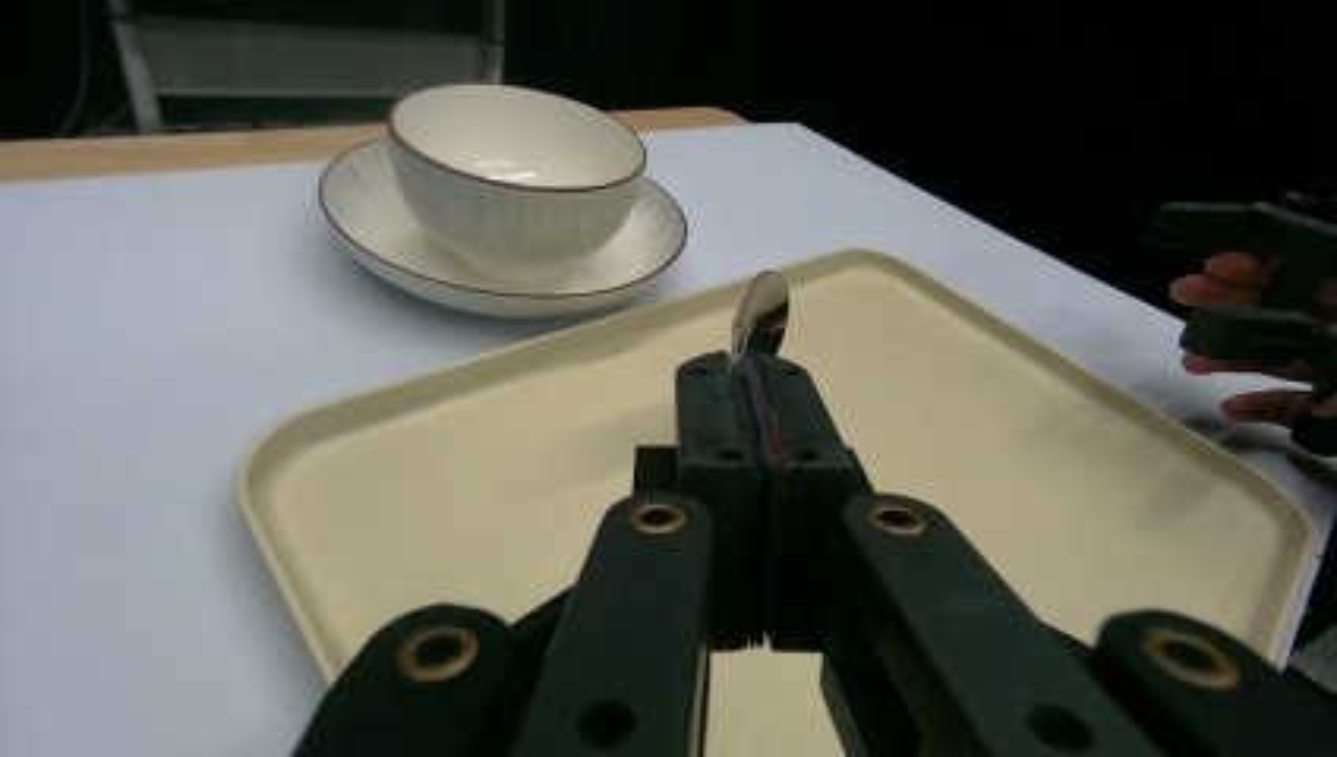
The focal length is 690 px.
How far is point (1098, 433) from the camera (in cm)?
34.9
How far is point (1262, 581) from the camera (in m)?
0.28
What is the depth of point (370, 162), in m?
0.36
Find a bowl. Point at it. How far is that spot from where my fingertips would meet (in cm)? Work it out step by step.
Where the fingertips would meet: at (727, 424), depth ≈ 11.4 cm
Bowl: at (518, 165), depth ≈ 35.5 cm
Ahead = object depth - fingertip depth = 35.5 - 11.4 = 24.1 cm
Right of the fingertips ≈ -8.8 cm
Down from the fingertips ≈ -11.8 cm
Total distance = √(ahead² + right² + down²) = √(24.1² + (-8.8)² + (-11.8)²) = 28.2 cm
